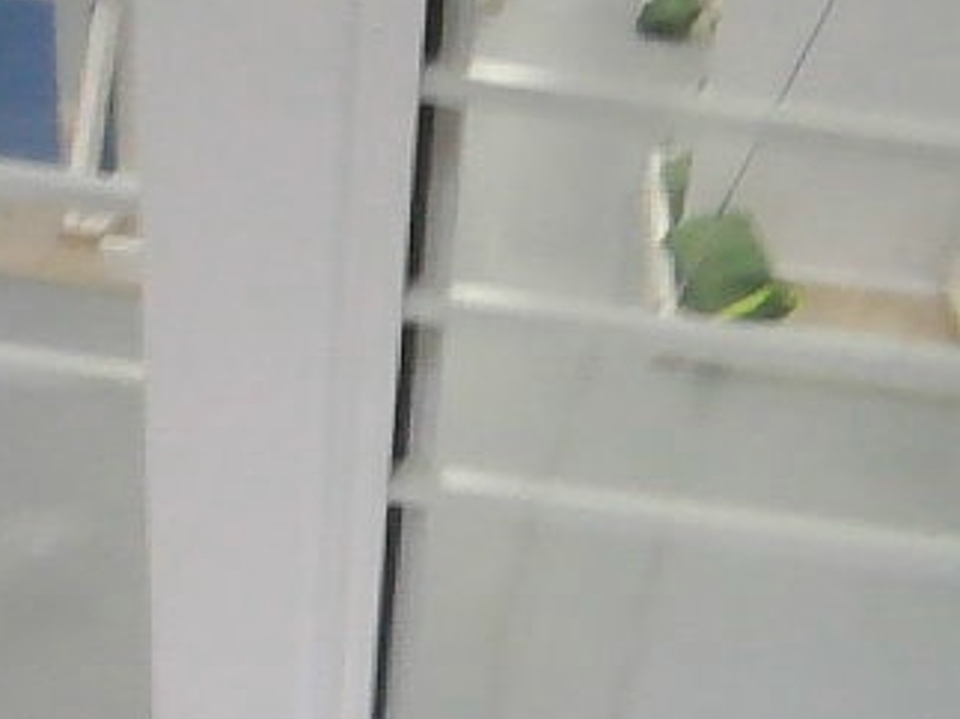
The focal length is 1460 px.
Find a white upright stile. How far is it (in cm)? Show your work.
Pixel: (268, 462)
Edge pixels: (147, 488), (384, 488)
Apparent size = 384 - 147 = 237 px
Real size: about 7.8 cm
Depth = focal length * real size / apparent size = 1460 * 7.8 / 237 = 48.1 cm
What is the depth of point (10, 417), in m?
0.514
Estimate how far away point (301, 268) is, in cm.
44.1
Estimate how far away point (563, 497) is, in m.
0.504
